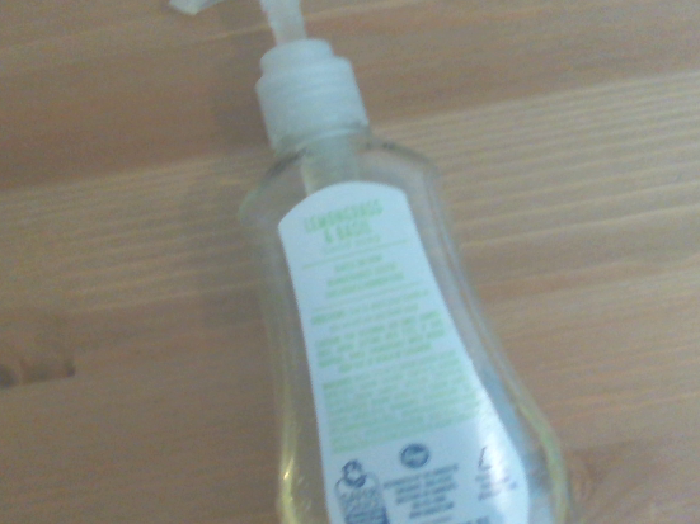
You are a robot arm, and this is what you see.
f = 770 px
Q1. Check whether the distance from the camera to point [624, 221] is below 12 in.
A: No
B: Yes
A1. B

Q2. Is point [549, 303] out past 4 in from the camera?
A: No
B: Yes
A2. B

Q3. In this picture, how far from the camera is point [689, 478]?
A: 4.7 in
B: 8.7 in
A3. B

